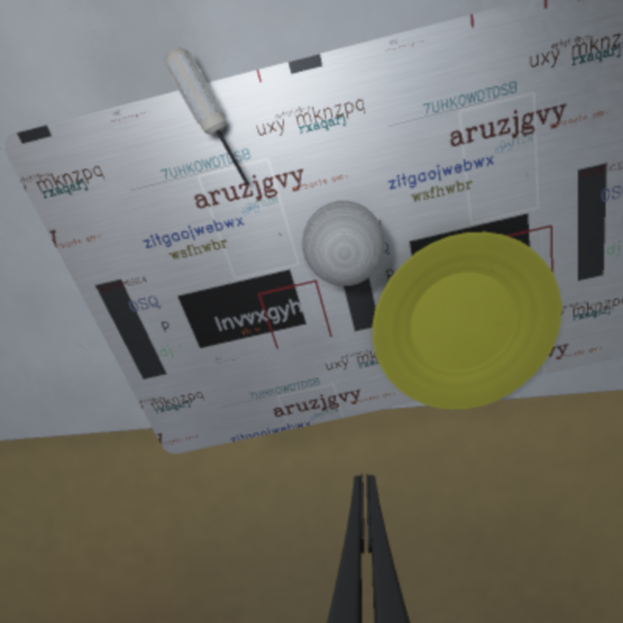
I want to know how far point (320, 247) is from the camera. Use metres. 0.316 m
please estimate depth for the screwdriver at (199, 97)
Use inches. 12.9 in
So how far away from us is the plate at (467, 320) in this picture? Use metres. 0.389 m
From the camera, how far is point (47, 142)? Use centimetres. 36.5 cm
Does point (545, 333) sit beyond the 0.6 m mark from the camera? nope
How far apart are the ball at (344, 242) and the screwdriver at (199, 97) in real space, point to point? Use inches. 5.8 in
